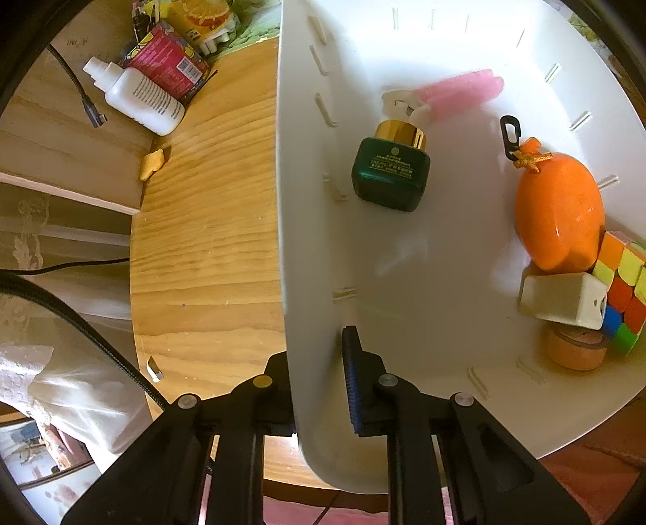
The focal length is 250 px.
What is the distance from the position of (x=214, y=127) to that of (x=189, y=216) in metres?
0.145

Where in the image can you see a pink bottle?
(460, 90)

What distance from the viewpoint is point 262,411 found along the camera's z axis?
7.0 centimetres

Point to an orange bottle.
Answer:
[559,209]

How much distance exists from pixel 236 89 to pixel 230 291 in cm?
32.1

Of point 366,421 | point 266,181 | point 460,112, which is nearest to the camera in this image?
point 366,421

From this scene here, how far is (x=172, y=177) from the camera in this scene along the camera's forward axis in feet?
1.042

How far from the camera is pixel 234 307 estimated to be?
27.5 cm

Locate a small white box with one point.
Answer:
(565, 301)

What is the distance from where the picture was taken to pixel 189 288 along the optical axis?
0.293 m

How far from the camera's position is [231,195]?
287 mm

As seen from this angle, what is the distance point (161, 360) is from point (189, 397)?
318 millimetres

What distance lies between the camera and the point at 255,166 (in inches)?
11.13

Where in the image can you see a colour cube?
[621, 291]

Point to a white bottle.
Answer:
(139, 99)

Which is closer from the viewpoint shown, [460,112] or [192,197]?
[460,112]

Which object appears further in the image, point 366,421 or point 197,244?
point 197,244

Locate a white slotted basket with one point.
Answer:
(282, 202)

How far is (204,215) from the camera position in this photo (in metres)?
0.294

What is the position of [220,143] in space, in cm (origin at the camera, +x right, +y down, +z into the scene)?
(-14.4, -17.9, 30.0)

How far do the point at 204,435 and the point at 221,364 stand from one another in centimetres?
23.8

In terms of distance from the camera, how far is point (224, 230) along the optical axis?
0.285 m

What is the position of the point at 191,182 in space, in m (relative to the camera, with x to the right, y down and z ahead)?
(-0.187, -0.126, 0.306)
